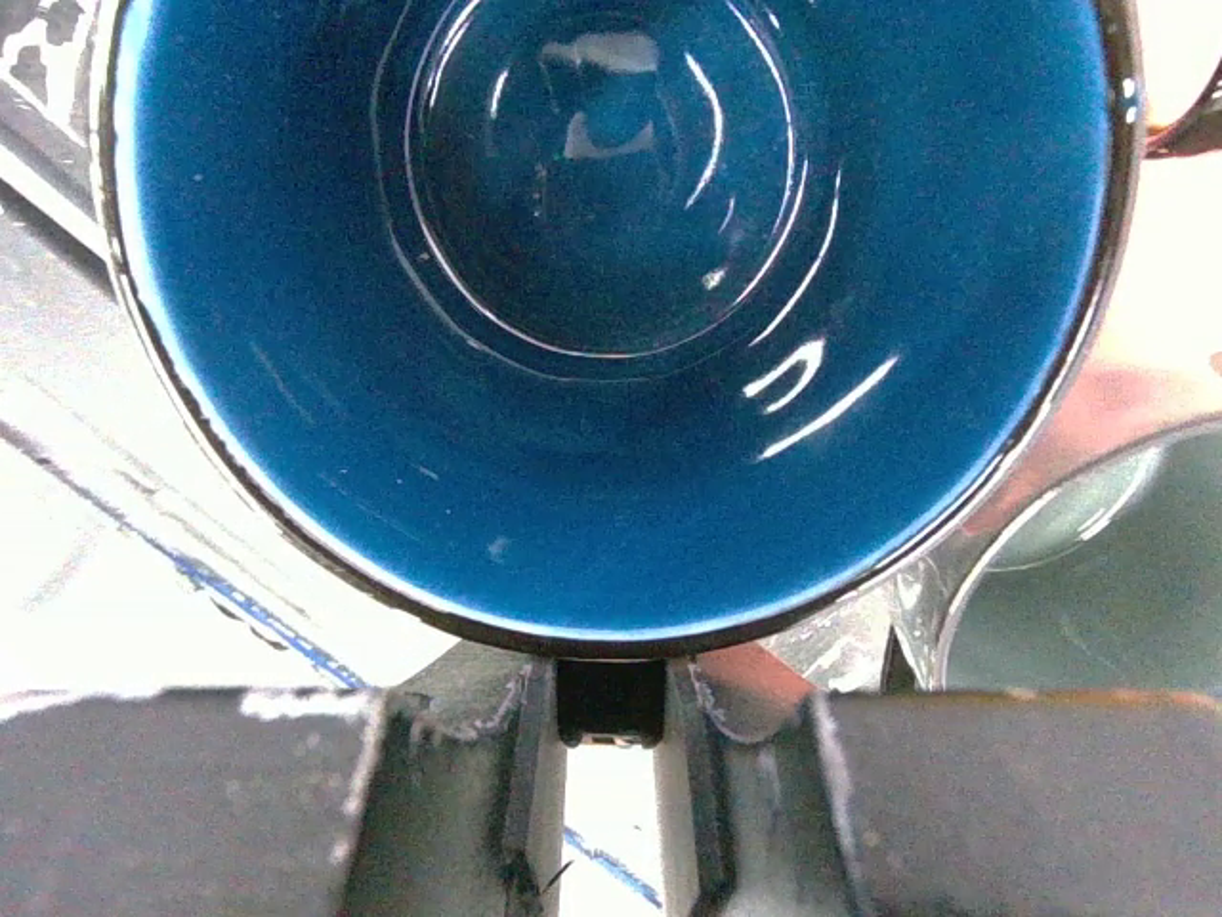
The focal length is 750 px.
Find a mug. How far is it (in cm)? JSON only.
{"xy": [613, 325], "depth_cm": 14.3}
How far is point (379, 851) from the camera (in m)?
0.04
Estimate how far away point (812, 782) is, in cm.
3.2
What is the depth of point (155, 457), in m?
0.22
